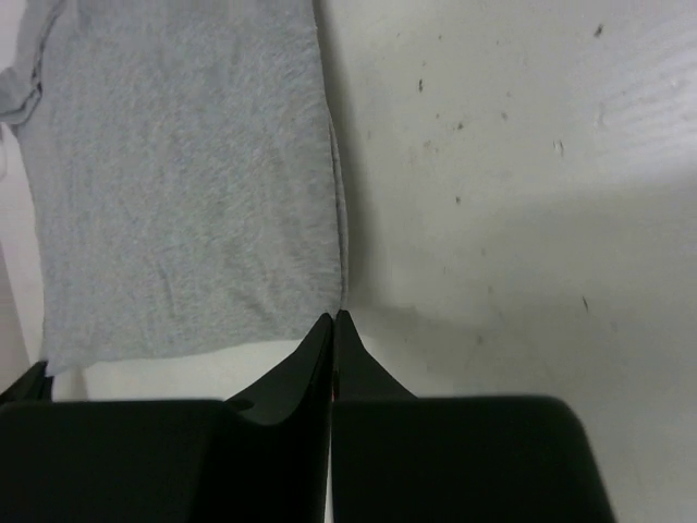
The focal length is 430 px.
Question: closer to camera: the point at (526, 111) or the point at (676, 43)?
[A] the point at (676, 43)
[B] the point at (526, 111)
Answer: A

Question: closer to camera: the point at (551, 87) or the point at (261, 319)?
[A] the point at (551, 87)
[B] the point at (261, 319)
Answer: A

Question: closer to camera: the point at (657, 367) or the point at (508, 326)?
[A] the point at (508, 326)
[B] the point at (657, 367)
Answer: B

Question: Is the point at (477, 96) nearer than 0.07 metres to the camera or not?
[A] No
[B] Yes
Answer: A

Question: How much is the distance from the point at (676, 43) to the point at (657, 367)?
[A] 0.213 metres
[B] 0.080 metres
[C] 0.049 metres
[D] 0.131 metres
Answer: B

